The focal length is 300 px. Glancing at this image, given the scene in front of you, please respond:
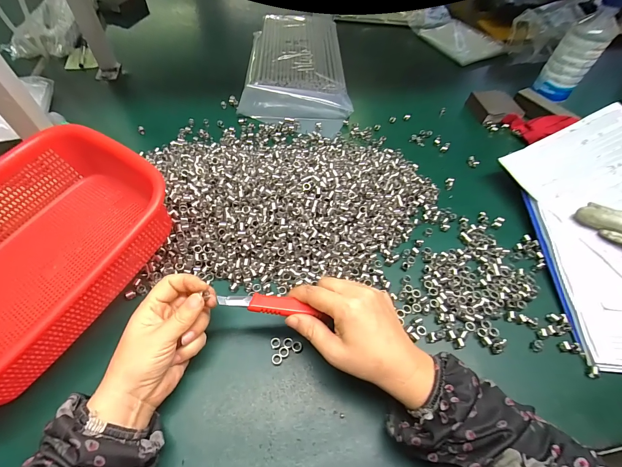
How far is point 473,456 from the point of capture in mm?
215

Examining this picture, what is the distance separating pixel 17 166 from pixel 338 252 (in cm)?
39.1

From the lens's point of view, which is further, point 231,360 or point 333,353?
point 231,360

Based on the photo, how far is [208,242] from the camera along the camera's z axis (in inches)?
14.12

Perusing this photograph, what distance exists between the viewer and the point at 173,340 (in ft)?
0.811

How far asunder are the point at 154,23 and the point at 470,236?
950mm

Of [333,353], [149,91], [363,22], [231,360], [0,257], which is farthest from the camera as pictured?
[363,22]

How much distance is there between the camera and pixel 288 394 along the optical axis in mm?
291

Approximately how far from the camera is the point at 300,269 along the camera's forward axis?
1.202 feet

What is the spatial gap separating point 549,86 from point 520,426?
2.115 ft

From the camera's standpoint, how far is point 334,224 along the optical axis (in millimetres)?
379

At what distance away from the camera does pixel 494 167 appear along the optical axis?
0.490m

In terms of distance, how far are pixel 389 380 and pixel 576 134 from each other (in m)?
0.496

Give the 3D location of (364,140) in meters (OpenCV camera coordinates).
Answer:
(0.095, -0.165, 0.541)

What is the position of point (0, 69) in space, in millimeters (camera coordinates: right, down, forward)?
(-343, -181, 322)

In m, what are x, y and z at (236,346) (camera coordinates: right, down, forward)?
(-0.080, 0.121, 0.315)

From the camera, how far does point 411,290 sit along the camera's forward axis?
36.0 cm

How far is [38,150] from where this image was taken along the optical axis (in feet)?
1.138

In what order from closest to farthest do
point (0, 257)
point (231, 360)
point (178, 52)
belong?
1. point (231, 360)
2. point (0, 257)
3. point (178, 52)

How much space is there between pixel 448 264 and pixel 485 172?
0.687 feet

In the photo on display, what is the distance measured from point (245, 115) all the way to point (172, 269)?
33.7 cm

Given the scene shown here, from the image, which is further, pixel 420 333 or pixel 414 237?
pixel 414 237

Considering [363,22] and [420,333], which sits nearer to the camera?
[420,333]
